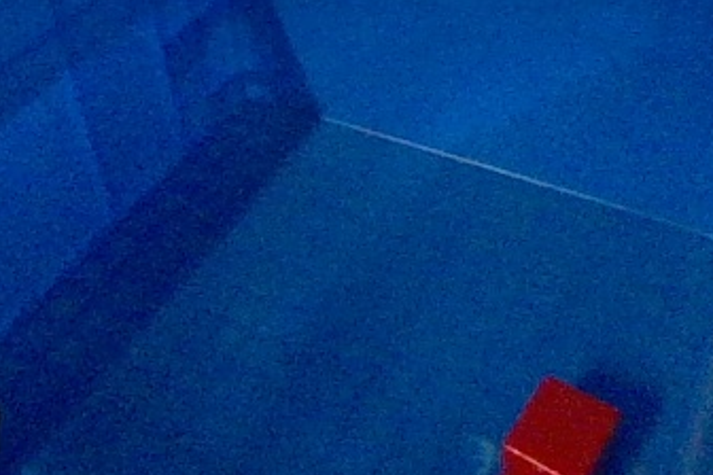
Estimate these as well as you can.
So is the block at (554, 456) left of the fingers, or right of them? Format: JSON

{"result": "right"}

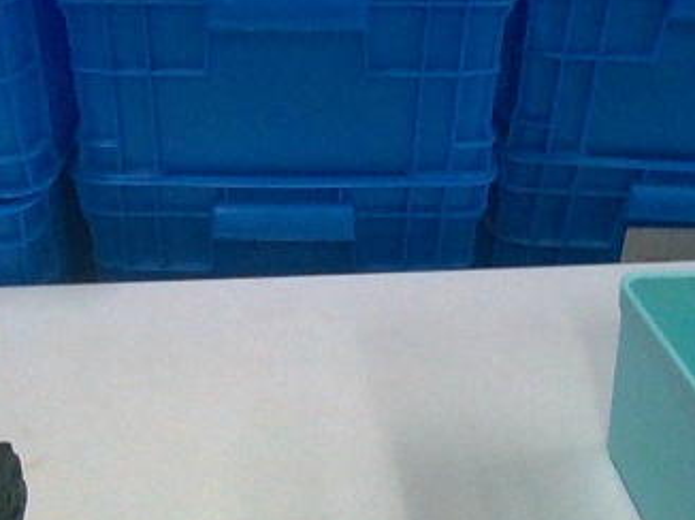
So is the blue box at (668, 410) left of the fingers, or right of them? Format: JSON

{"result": "right"}

